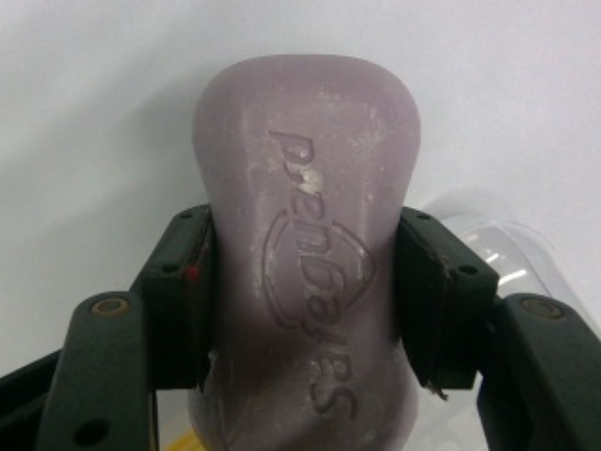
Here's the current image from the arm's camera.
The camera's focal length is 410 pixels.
Please tell me the depth of the point at <586, 361> as seen from the camera.
Answer:
Approximately 0.062m.
The point at <530, 196> vs the point at <316, 324>: is the first one farther from the camera?
Answer:
Yes.
How far back from the lens is the point at <53, 260>?
Answer:
Close to 0.140m.
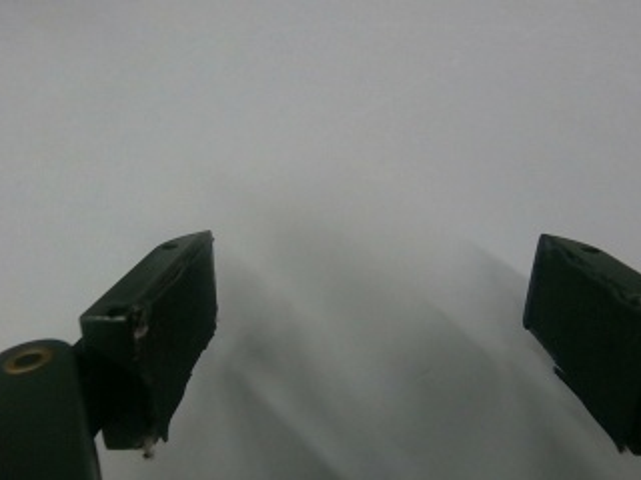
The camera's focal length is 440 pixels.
Please tell me the depth of the point at <147, 113> as seen from the camera.
Answer:
Approximately 0.169m.
The point at <633, 75> vs the point at <237, 161>: is the first one farther from the camera?
Answer:
Yes.
How far back from the lens is the point at <595, 301>?
Answer:
Close to 0.076m.
